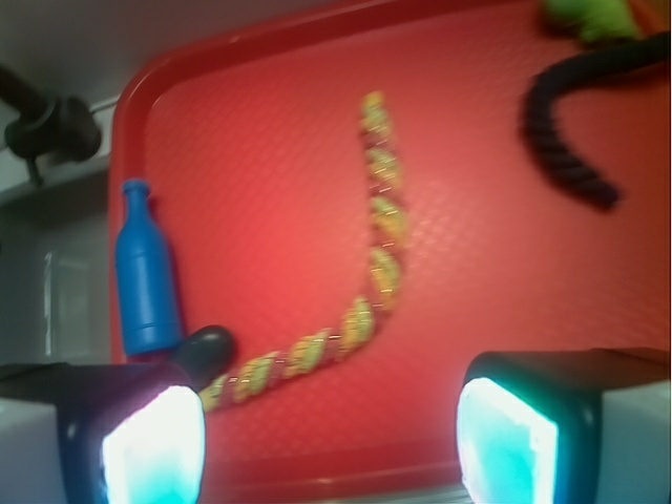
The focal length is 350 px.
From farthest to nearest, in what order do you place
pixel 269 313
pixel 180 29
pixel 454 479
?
pixel 180 29 → pixel 269 313 → pixel 454 479

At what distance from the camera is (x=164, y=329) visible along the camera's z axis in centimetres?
19.8

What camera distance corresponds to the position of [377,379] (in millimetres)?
192

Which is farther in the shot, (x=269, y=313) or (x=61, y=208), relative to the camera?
(x=61, y=208)

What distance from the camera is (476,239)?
19.9cm

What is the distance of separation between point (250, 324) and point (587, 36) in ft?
0.970

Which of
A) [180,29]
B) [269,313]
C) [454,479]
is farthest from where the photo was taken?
[180,29]

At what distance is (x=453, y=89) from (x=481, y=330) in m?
0.154

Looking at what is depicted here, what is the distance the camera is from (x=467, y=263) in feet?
0.646

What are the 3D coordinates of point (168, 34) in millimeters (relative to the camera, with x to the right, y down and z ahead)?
(-121, -178, 264)

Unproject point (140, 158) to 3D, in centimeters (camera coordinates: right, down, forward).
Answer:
(-13.6, -7.5, 25.6)

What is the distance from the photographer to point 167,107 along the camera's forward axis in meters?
0.268

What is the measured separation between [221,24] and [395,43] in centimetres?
13.7

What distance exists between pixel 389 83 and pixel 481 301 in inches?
6.12

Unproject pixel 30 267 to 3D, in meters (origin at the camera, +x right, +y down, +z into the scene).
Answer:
(-0.238, 0.008, 0.268)

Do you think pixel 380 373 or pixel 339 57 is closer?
pixel 380 373

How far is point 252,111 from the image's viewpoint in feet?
0.819

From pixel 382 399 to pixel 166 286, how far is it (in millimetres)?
143

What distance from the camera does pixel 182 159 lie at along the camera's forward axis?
25.3 centimetres

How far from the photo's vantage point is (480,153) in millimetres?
209

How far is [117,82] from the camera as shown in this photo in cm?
28.6

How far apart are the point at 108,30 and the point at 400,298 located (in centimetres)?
29.7

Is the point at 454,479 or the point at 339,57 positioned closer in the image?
the point at 454,479
